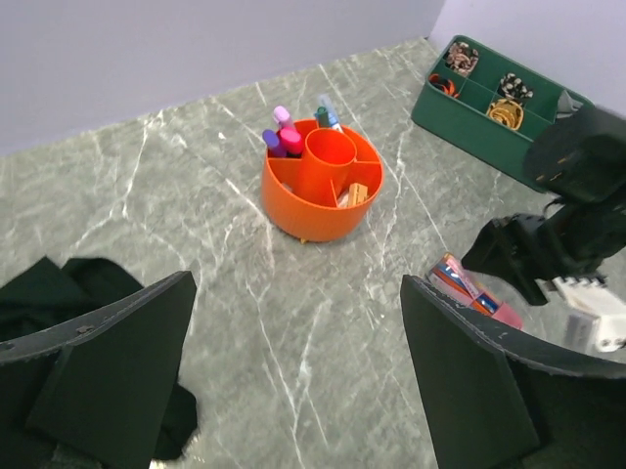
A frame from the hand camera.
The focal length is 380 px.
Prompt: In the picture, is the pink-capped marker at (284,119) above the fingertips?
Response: Yes.

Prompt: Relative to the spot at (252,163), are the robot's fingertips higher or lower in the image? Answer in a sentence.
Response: The robot's fingertips are lower in the image.

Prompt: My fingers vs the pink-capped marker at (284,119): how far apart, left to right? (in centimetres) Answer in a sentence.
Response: The lateral move that lines the hand up with the pink-capped marker at (284,119) is 3.0cm left.

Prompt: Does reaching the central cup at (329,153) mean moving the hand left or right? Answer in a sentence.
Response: The side of the gripper that the central cup at (329,153) is on is the right.

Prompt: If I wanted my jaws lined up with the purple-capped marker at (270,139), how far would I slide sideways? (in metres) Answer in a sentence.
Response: Compared with the fingertips, the purple-capped marker at (270,139) sits off to the side by 0.045m left.

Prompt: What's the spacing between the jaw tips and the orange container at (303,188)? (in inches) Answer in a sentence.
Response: Measured from the fingertips, the orange container at (303,188) is 13.4in away.

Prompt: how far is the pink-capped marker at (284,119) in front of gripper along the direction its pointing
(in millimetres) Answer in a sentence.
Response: Projected onto the approach axis, the distance from the fingertips to the pink-capped marker at (284,119) comes to 304mm.

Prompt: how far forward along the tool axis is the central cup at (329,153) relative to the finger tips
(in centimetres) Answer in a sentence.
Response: The gripper's remaining advance to be level with the central cup at (329,153) is 31.1cm.

